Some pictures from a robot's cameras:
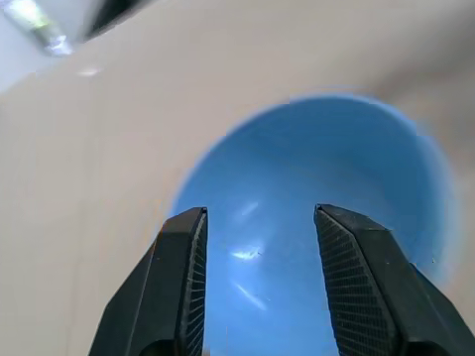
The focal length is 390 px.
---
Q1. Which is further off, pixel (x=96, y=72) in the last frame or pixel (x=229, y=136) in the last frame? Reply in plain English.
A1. Ranking pixel (x=96, y=72) in the last frame and pixel (x=229, y=136) in the last frame by depth, the farther comes out as pixel (x=96, y=72) in the last frame.

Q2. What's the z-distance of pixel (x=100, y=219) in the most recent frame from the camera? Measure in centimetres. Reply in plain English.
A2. Relative to the camera, pixel (x=100, y=219) in the most recent frame sits at a depth of 36.7 centimetres.

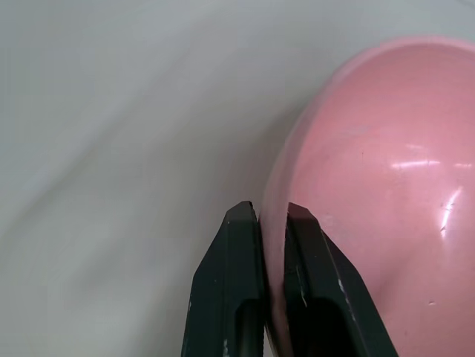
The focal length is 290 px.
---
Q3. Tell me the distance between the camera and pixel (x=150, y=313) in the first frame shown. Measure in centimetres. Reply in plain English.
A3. The distance between the camera and pixel (x=150, y=313) in the first frame shown comes out to 6.2 centimetres.

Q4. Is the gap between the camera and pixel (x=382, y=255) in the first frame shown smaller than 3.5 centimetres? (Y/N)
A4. N

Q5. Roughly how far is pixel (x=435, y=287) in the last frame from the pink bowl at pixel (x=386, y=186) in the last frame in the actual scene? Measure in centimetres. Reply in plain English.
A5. The distance separating pixel (x=435, y=287) in the last frame and the pink bowl at pixel (x=386, y=186) in the last frame is roughly 5.1 centimetres.

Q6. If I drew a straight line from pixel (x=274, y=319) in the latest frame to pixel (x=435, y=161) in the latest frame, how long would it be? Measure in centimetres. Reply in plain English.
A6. distance from pixel (x=274, y=319) in the latest frame to pixel (x=435, y=161) in the latest frame is roughly 11.7 centimetres

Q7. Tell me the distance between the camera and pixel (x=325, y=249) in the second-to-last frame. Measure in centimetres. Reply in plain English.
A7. The photo places pixel (x=325, y=249) in the second-to-last frame at a depth of 9.5 centimetres.

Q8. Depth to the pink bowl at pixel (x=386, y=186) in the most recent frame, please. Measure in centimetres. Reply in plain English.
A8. The distance between the camera and the pink bowl at pixel (x=386, y=186) in the most recent frame comes out to 12.8 centimetres.

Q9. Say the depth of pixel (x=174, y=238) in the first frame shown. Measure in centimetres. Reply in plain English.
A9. The estimated depth of pixel (x=174, y=238) in the first frame shown from the camera is 7.6 centimetres.

